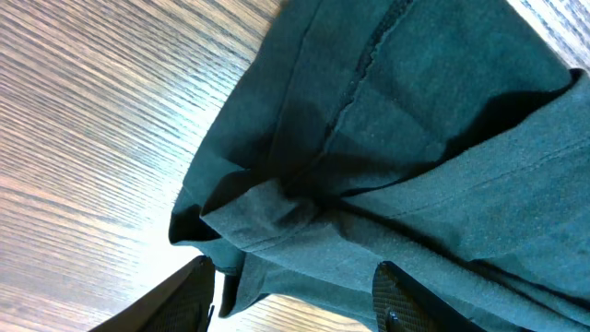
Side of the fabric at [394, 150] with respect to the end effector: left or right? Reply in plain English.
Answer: That's right.
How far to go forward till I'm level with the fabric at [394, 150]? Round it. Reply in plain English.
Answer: Something like 2 inches.
